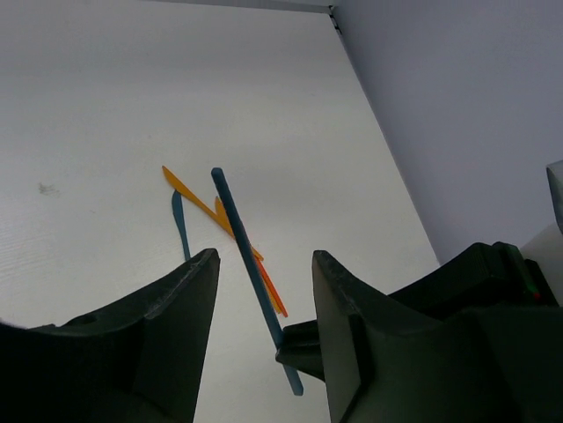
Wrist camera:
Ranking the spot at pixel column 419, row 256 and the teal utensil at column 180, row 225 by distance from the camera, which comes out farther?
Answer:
spot at pixel column 419, row 256
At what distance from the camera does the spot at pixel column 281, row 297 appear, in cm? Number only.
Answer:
50.1
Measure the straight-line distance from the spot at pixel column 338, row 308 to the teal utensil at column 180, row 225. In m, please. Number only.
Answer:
0.390
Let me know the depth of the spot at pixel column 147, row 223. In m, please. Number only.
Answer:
0.429
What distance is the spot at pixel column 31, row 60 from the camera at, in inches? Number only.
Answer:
16.1
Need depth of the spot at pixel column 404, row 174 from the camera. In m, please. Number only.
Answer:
0.773
